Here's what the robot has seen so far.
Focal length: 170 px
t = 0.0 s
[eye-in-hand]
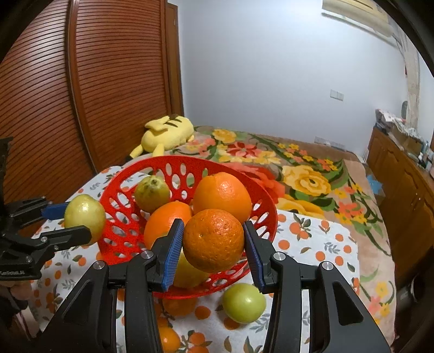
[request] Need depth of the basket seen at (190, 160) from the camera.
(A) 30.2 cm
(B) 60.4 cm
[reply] (A) 30.2 cm
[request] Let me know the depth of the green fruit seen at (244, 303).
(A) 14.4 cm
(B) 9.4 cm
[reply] (A) 14.4 cm
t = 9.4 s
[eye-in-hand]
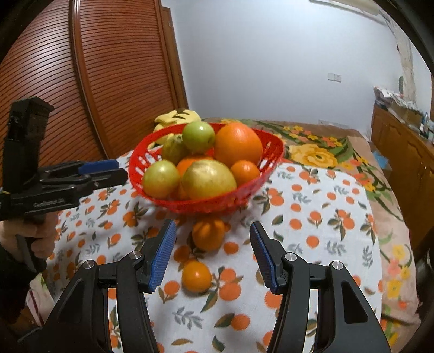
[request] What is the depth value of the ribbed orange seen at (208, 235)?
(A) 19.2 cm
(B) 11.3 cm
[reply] (A) 19.2 cm
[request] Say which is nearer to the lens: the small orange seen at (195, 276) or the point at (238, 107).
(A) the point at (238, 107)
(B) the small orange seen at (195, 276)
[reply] (B) the small orange seen at (195, 276)
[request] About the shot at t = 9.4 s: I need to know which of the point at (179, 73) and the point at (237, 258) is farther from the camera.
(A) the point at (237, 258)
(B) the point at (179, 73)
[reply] (B) the point at (179, 73)
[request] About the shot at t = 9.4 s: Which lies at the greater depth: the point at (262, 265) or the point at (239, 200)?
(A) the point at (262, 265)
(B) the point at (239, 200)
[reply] (B) the point at (239, 200)
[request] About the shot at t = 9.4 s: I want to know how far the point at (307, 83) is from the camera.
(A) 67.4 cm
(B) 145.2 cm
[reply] (B) 145.2 cm
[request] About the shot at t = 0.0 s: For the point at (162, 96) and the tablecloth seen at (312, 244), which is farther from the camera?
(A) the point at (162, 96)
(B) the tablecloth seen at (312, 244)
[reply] (A) the point at (162, 96)
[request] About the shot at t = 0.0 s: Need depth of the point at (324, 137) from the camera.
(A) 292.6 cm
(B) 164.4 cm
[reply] (B) 164.4 cm
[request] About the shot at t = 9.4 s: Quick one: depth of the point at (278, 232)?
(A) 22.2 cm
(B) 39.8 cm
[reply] (A) 22.2 cm
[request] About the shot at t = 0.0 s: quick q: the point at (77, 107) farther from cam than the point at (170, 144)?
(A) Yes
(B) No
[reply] (B) No
